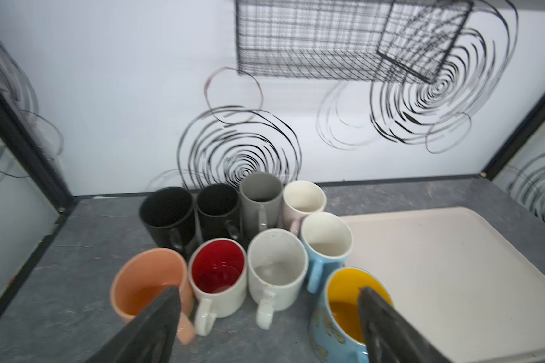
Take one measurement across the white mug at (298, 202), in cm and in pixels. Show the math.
True span ≈ 9.4 cm
Edge pixels: (282, 220), (316, 185)
Span in the image = √((316 - 282)² + (220 - 185)²) = 49 px
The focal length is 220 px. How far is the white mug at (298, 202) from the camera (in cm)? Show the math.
Depth = focal length · true span / span in the image = 220 · 9.4 / 49 = 42.2 cm
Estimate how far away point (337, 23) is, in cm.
40.1
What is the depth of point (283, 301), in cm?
32.0
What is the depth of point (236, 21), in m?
0.37
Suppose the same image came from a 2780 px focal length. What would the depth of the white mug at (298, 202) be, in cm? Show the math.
Depth = focal length · true span / span in the image = 2780 · 9.4 / 49 = 533.3 cm
